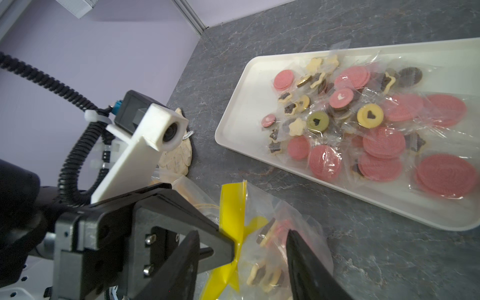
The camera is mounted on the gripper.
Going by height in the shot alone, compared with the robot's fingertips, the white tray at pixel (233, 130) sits higher.
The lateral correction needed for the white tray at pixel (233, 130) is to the left.
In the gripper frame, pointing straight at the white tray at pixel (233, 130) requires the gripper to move down.
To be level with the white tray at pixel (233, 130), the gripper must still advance 12.1 in.
